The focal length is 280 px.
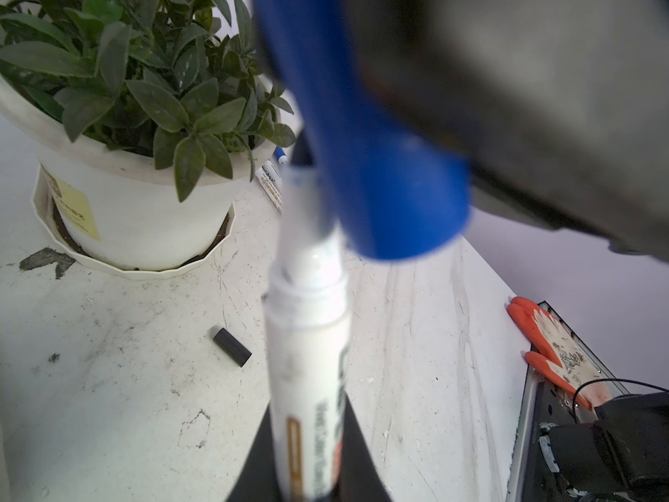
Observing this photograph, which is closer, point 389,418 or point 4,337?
point 4,337

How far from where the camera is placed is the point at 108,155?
12.1 cm

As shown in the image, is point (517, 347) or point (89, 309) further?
point (517, 347)

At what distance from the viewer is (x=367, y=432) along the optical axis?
0.904 feet

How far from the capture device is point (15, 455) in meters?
0.15

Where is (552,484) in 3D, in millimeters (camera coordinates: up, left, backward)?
(-256, -254, -359)

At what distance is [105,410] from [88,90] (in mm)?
188

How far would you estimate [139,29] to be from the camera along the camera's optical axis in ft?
0.40

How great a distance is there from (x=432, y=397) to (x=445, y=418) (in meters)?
0.02

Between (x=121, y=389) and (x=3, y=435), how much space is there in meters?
0.06

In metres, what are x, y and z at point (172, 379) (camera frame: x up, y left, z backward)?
(-0.093, 0.127, -0.211)

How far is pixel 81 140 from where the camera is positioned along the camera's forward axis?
0.385ft

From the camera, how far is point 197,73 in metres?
0.16

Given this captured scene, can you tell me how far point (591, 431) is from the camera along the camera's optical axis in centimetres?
35.7

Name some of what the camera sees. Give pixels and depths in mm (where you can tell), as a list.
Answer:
- slim white-barrelled marker pen (308,369)
- pot (147,218): 175 mm

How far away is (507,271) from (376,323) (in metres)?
0.43

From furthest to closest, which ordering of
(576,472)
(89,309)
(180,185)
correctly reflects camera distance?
1. (576,472)
2. (89,309)
3. (180,185)

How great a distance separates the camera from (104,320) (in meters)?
0.21
